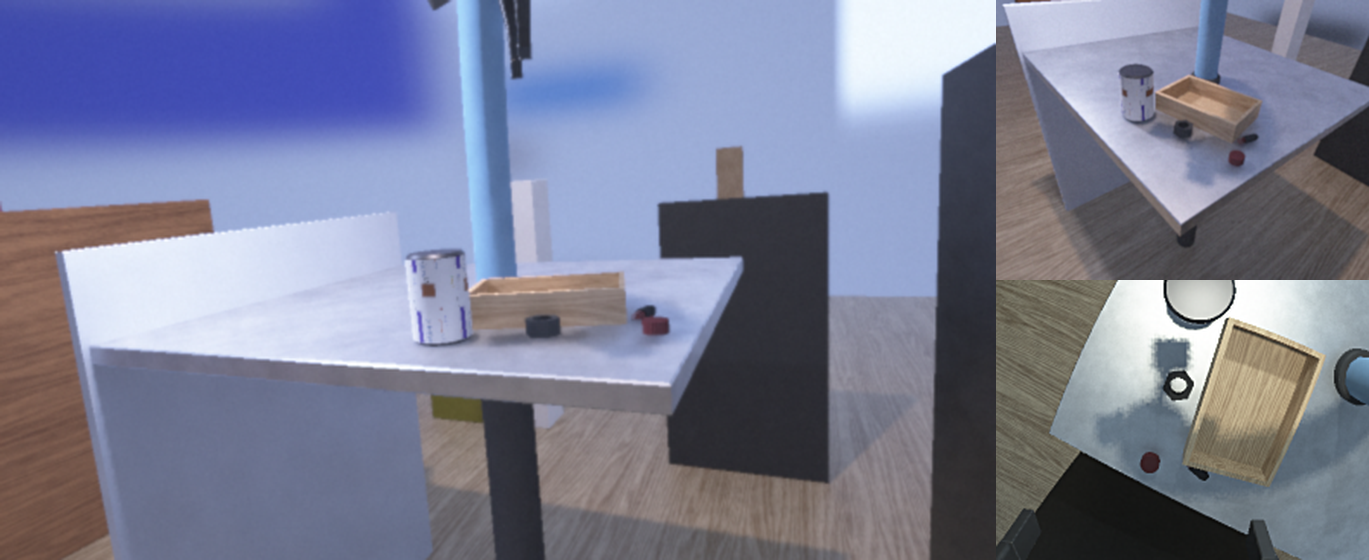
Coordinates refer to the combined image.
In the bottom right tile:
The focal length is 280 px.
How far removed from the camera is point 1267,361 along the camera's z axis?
0.383m

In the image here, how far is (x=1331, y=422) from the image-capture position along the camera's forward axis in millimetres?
412

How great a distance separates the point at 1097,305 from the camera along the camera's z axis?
44.59 inches

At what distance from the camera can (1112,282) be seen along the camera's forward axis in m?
1.098

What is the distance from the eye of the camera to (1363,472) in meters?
0.440

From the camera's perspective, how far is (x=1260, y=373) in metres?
0.389

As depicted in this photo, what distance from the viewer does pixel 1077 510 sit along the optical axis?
2.437 ft

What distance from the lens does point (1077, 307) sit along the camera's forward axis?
113.6 centimetres
